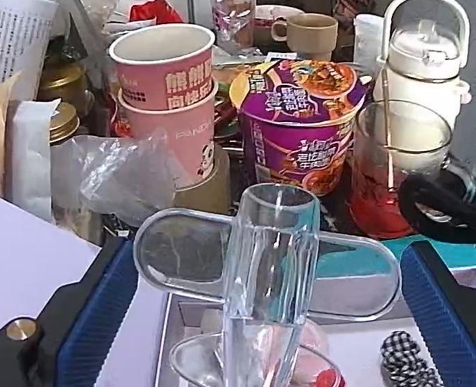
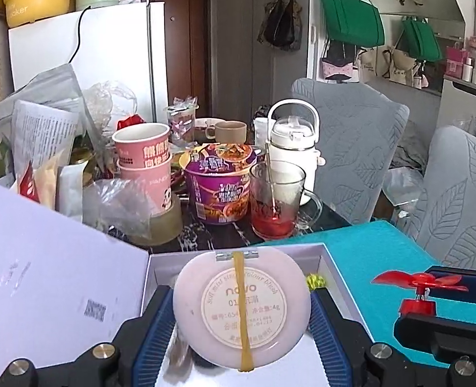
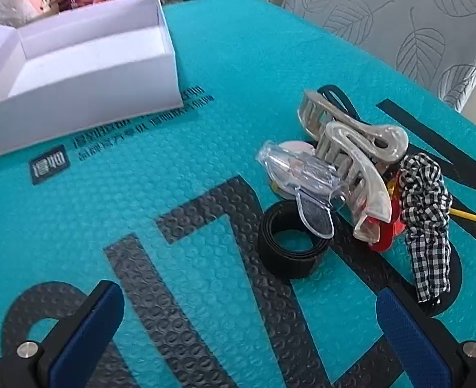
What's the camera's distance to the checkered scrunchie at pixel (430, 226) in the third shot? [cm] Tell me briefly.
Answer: 15.8 centimetres or so.
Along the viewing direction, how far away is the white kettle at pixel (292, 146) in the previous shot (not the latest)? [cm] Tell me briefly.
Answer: About 51.4 centimetres.
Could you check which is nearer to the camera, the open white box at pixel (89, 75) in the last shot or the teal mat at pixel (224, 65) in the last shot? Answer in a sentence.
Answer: The open white box is closer to the camera.
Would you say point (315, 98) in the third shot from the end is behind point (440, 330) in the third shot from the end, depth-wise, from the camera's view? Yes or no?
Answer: yes
